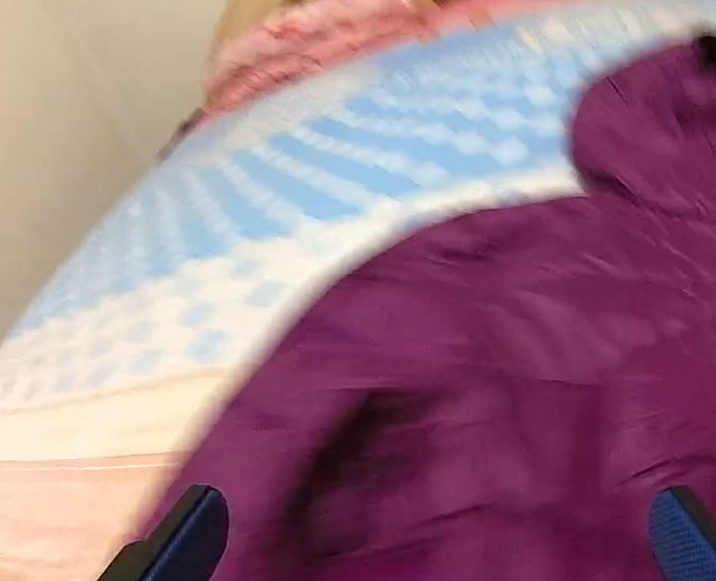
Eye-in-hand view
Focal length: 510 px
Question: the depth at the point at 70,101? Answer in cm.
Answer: 173.1 cm

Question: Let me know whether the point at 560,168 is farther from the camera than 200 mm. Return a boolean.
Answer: true

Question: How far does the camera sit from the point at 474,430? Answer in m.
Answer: 0.176 m

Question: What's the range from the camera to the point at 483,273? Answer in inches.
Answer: 10.0 in

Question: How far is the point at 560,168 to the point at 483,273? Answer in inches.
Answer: 6.2 in

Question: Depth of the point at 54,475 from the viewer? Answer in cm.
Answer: 33.0 cm

